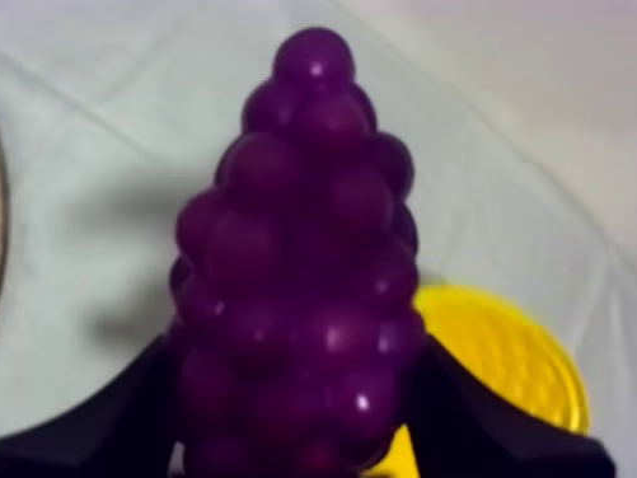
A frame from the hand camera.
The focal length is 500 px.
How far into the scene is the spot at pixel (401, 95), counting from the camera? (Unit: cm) Roughly 38.5 cm.
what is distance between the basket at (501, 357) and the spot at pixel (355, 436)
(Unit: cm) Estimated: 25.4 cm.
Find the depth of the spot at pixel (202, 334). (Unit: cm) Roughly 10.0 cm.
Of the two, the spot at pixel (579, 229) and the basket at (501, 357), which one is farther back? The spot at pixel (579, 229) is farther.
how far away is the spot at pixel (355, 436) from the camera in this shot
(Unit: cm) It's 9.8 cm away.
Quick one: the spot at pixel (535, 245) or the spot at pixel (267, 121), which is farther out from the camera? The spot at pixel (535, 245) sits farther back.
